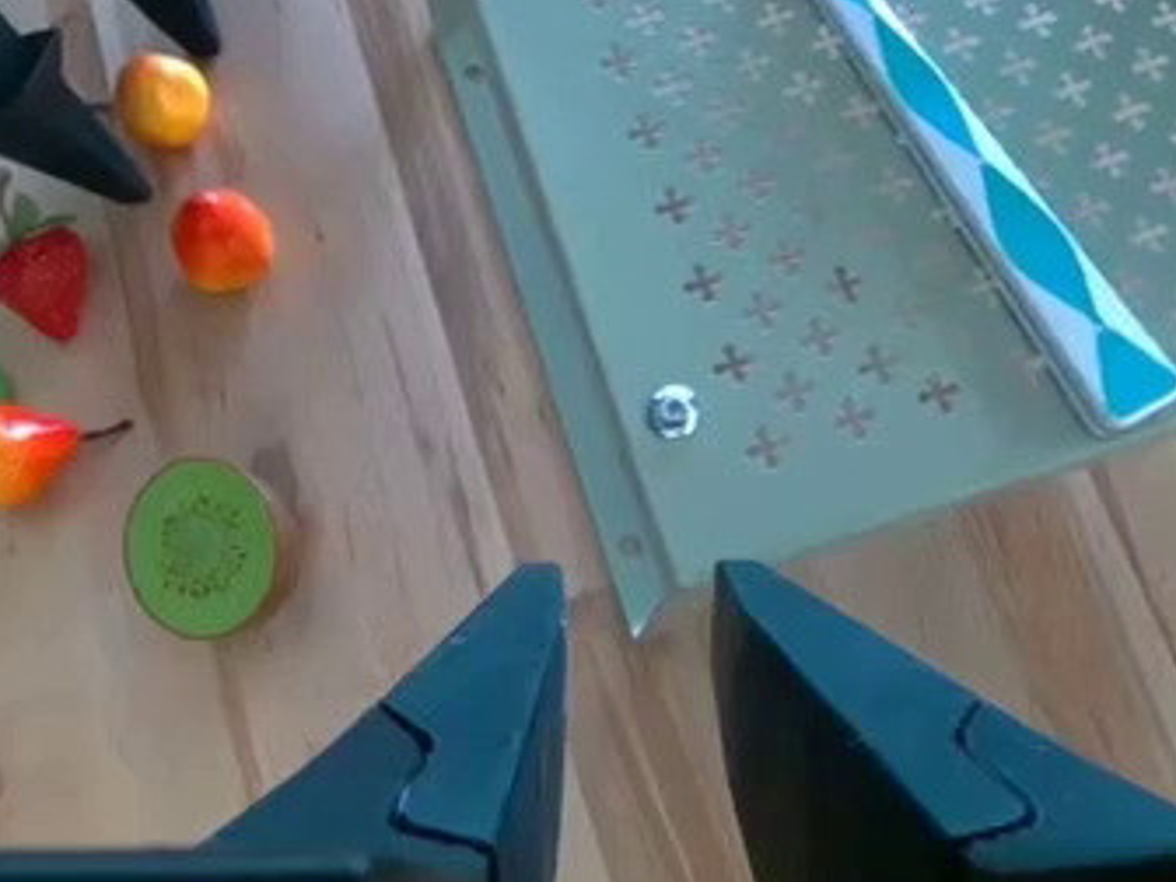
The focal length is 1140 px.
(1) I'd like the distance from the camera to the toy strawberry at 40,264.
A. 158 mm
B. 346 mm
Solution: B
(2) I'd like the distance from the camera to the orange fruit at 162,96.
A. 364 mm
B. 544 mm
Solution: A
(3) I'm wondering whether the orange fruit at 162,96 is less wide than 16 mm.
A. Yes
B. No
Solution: B
